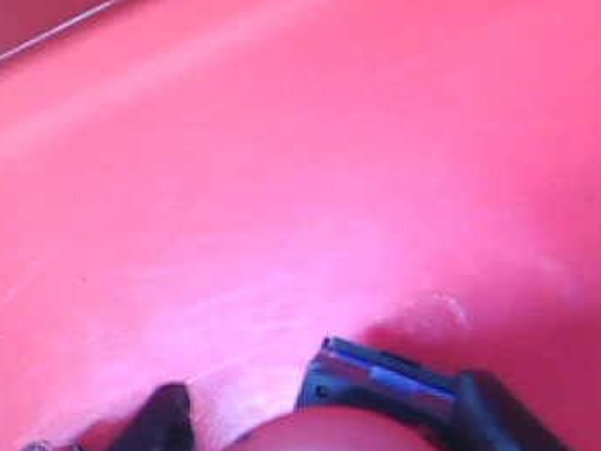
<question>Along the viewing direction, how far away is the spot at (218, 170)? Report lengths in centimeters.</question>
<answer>20.1 centimetres</answer>
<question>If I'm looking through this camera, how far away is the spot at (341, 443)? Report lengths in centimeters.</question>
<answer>8.9 centimetres</answer>
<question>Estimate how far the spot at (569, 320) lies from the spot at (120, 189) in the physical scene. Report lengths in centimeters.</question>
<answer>10.8 centimetres</answer>
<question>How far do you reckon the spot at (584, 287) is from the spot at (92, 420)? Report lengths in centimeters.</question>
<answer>11.3 centimetres</answer>
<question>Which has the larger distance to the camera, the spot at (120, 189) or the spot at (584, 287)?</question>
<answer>the spot at (120, 189)</answer>
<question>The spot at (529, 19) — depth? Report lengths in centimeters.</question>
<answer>19.1 centimetres</answer>
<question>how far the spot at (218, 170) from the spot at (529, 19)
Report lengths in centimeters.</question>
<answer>7.9 centimetres</answer>
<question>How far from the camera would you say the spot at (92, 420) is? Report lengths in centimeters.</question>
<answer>19.7 centimetres</answer>
